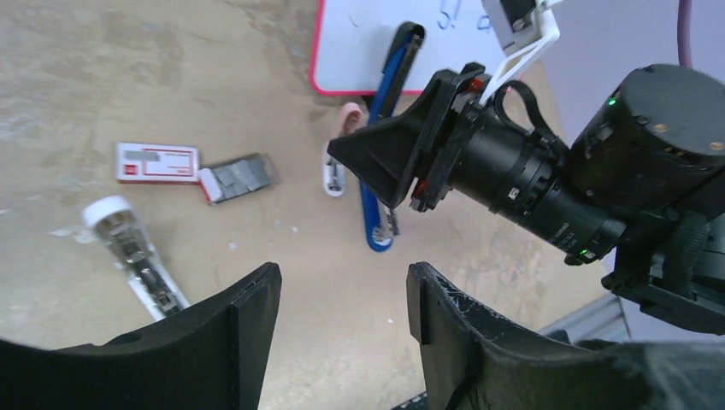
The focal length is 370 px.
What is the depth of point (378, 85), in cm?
48.1
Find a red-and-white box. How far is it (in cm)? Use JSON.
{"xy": [150, 164], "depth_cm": 34.6}
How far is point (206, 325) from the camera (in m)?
0.081
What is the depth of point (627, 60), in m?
0.650
